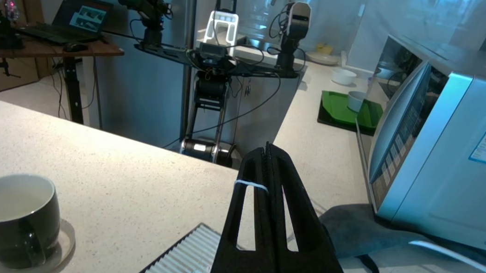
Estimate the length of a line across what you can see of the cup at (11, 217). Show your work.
Physical size ~ 11.7 cm
Edge pixels: (3, 176), (22, 268)
Apparent size = sqrt((22 - 3)**2 + (268 - 176)**2) = 94 px
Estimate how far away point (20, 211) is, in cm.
36.5
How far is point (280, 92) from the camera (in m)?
1.606
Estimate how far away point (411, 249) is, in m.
0.504
